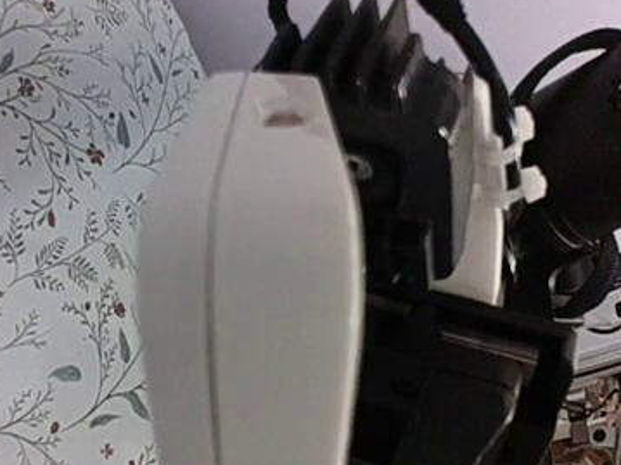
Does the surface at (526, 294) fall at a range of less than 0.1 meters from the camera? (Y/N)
N.
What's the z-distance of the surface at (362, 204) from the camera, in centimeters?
10.6
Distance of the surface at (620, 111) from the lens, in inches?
6.3
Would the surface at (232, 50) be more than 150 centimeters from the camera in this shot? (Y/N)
N.
